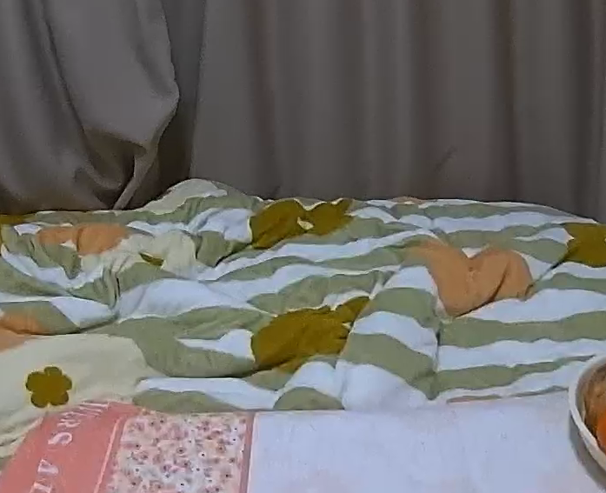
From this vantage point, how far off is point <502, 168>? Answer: 65.6 inches.
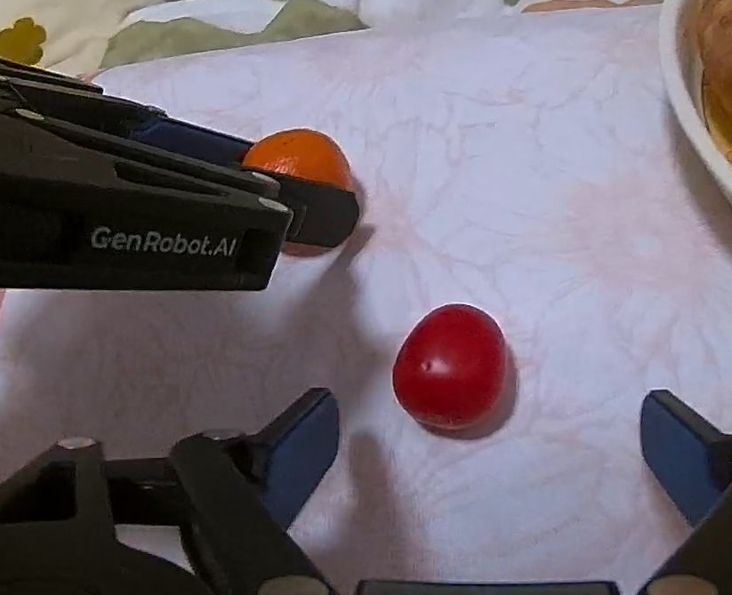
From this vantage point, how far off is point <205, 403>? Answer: 8.1 inches.
